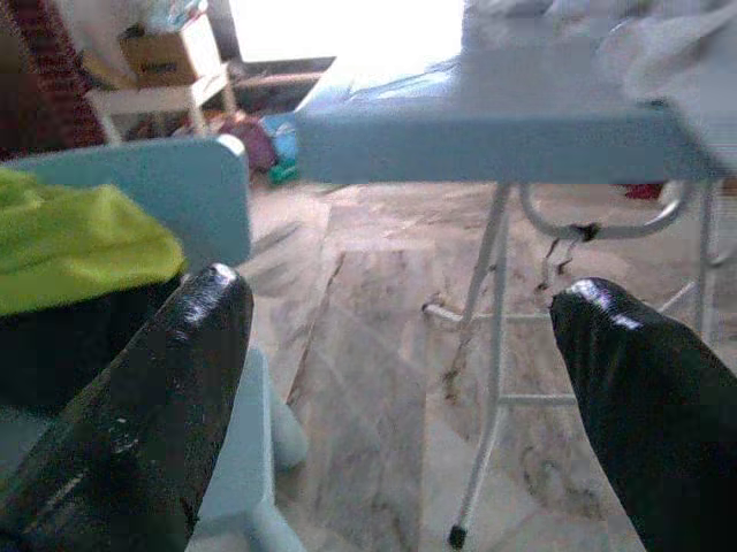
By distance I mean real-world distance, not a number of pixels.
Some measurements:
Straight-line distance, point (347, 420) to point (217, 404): 98 cm.
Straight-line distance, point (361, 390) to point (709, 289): 70 cm.
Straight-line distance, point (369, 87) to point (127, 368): 29 cm.
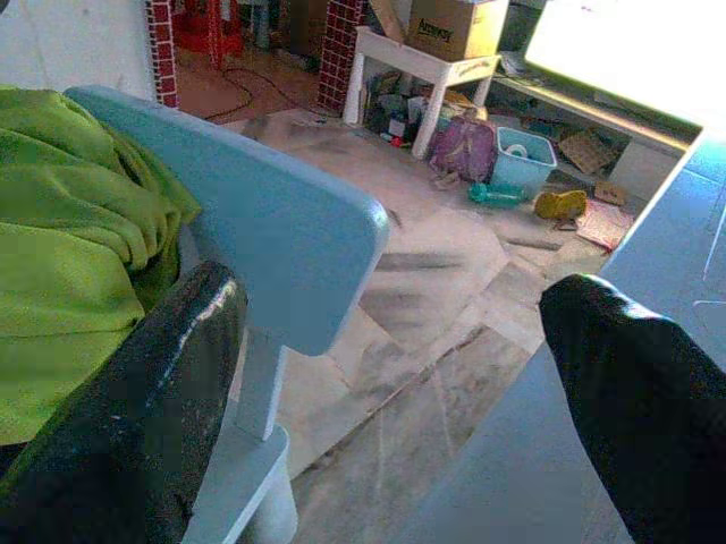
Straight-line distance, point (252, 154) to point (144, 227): 11 cm.
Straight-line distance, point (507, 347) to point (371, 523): 57 cm.
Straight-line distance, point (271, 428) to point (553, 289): 54 cm.
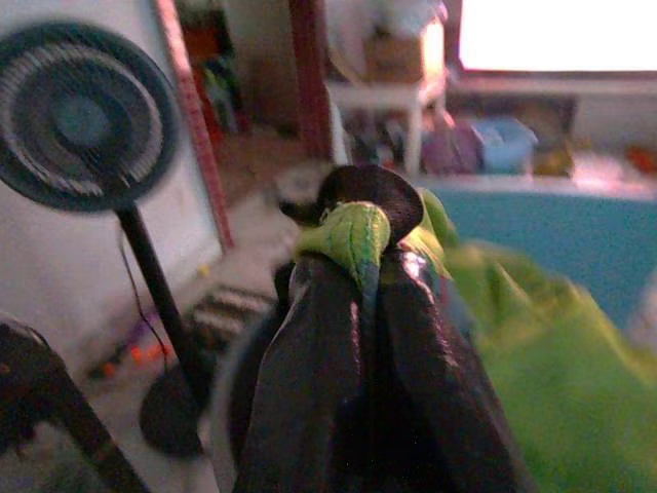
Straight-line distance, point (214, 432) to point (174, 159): 51 cm.
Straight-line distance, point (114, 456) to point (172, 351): 47 cm.
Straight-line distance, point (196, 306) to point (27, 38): 67 cm.
